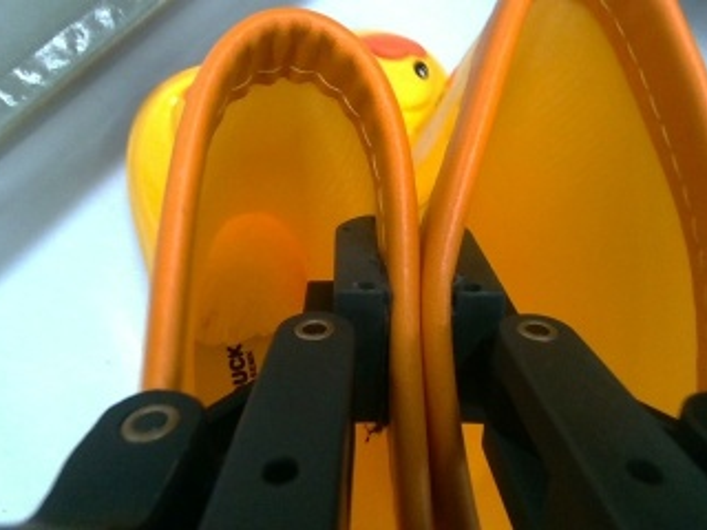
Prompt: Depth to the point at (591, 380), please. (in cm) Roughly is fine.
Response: around 6cm

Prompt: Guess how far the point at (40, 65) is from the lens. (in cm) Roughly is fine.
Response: around 24cm

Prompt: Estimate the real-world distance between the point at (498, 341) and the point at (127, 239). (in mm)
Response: around 215mm

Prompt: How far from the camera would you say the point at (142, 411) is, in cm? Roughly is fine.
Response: around 6cm

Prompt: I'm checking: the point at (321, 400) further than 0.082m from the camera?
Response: no

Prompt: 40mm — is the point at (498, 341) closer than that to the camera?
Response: no

